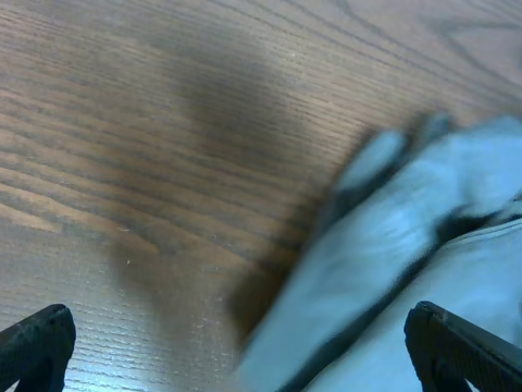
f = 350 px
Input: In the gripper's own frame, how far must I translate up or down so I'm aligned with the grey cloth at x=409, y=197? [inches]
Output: down by 1.7 inches
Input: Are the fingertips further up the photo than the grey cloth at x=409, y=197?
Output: no
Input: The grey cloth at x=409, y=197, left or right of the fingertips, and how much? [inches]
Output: right by 4.8 inches
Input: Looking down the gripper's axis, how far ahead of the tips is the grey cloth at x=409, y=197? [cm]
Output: around 16.1 centimeters
